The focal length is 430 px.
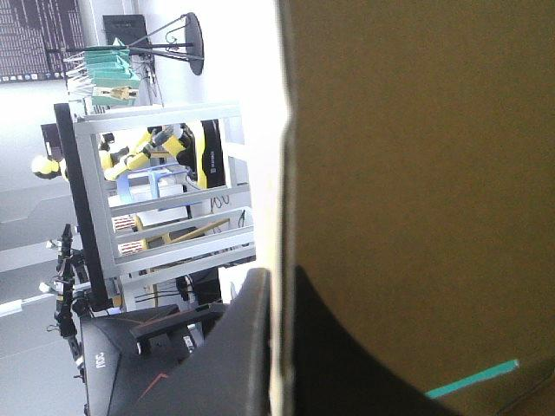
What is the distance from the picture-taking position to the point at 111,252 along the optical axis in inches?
63.00

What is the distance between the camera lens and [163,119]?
1658 millimetres

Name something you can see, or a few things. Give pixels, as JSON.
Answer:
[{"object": "board", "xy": [417, 173]}]

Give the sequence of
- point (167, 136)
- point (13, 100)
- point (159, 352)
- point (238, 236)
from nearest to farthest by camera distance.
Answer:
point (159, 352), point (238, 236), point (167, 136), point (13, 100)

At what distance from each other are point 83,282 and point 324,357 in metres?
1.985

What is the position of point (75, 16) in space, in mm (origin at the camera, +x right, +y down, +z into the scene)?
(-2141, -1840, 4688)

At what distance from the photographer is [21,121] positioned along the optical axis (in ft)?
14.923

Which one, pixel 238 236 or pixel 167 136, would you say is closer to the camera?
pixel 238 236

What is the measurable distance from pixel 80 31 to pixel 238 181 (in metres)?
2.993

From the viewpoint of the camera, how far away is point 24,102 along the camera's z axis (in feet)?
14.952

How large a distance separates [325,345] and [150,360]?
142.9 cm

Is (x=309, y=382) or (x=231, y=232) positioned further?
(x=231, y=232)

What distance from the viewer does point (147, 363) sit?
134.2 cm

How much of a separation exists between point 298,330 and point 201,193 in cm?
277.0

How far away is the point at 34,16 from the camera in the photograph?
14.840 feet

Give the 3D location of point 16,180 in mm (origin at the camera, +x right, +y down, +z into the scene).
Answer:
(-2698, -62, 4551)

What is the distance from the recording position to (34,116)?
4.598m

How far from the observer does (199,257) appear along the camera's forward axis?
1897 mm
